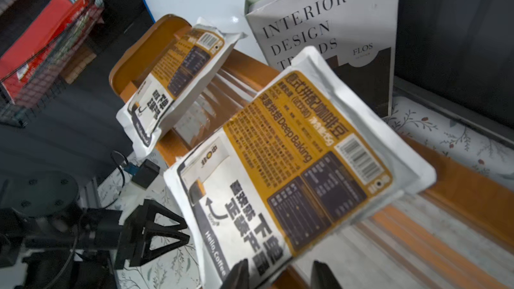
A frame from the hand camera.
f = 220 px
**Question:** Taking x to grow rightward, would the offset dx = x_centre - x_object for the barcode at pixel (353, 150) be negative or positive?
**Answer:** Negative.

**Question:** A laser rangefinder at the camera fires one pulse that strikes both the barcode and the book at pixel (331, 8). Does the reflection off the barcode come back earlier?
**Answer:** Yes.

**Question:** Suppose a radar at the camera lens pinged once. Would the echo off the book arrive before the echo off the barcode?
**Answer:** No.

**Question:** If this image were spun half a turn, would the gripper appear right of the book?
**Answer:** Yes.

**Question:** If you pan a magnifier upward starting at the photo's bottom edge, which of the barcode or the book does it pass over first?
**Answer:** The barcode.

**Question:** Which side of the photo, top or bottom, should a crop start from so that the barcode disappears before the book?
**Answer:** Bottom.

